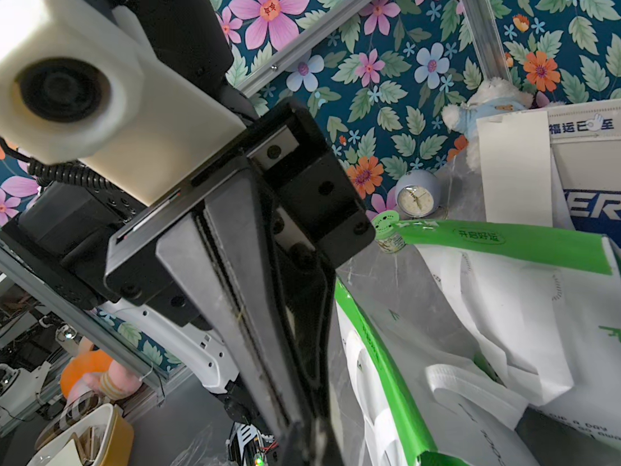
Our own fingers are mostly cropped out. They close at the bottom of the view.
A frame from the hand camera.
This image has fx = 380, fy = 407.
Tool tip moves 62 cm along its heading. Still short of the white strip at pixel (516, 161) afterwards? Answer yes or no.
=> No
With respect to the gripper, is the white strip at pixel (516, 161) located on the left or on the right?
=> right
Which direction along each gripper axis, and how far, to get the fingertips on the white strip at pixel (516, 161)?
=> 22.1 cm to the right, 3.1 cm down, 32.0 cm forward
